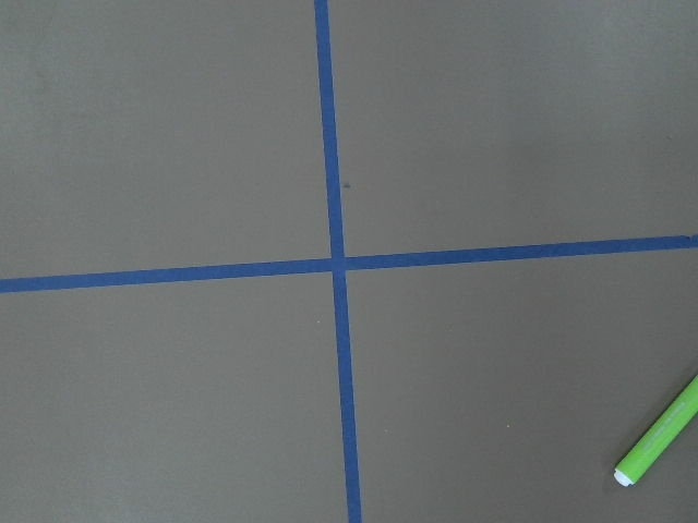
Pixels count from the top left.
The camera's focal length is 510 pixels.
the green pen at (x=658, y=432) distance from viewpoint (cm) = 37
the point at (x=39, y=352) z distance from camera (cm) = 38
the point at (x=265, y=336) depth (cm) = 38
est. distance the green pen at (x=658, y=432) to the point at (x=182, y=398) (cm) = 35
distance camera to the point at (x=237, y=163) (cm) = 38
